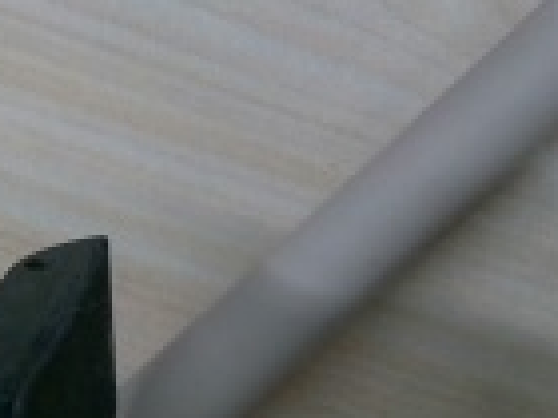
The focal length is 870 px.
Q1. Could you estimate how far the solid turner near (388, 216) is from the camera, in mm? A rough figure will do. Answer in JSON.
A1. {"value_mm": 124}

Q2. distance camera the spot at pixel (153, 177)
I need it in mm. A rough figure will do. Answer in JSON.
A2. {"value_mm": 134}

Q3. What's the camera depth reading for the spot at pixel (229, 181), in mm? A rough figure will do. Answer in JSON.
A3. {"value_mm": 132}

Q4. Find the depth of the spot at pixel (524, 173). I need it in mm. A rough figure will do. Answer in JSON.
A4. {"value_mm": 129}

